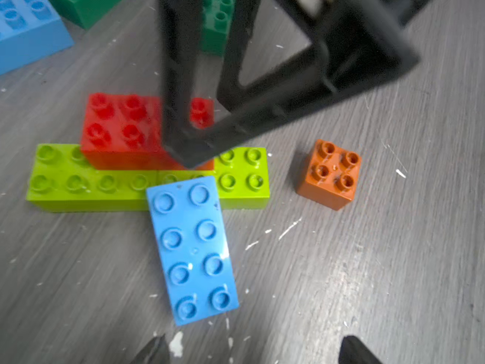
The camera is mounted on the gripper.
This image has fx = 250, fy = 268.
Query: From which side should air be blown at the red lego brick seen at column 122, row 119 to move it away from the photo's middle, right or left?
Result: Right
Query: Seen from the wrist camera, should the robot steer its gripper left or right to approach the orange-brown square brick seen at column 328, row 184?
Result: Right
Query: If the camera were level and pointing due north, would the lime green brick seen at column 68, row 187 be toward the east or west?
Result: West
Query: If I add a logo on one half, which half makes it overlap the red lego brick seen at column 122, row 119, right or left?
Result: Left
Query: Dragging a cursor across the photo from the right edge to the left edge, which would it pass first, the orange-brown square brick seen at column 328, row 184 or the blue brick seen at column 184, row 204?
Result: The orange-brown square brick
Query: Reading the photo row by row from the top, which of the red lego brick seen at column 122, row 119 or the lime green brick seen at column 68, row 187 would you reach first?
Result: The red lego brick
